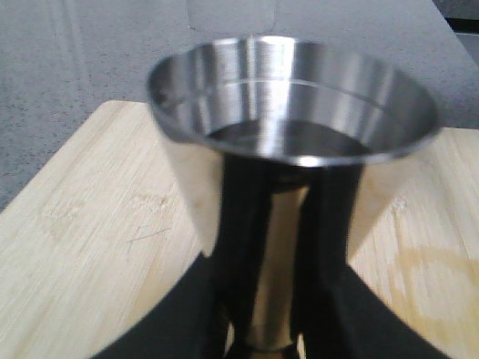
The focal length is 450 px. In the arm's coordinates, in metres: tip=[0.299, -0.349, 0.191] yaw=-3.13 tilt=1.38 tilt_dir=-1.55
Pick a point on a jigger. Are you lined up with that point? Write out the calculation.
Jigger: at (289, 132)
Where the gripper would land if lowered straight down: (268, 264)
Offset right in the picture ≈ 0.004 m
Offset up in the picture ≈ 0.001 m
Picture right, in the arm's axes = (cos(yaw), sin(yaw)) = (cos(-3.13), sin(-3.13)) = (-1.000, -0.012)
Picture up, in the arm's axes = (-sin(yaw), cos(yaw)) = (0.012, -1.000)
Move = offset right × picture right + offset up × picture up = 0.004 × (-1.000, -0.012) + 0.001 × (0.012, -1.000) = (-0.004, -0.001) m
Goal = tip + move = (0.299, -0.349) + (-0.004, -0.001) = (0.295, -0.350) m
Distance to move = √((-0.004)² + (-0.001)²) = 0.004 m
Lined up (within 0.02 m)? 0.004 < 0.02, so yes
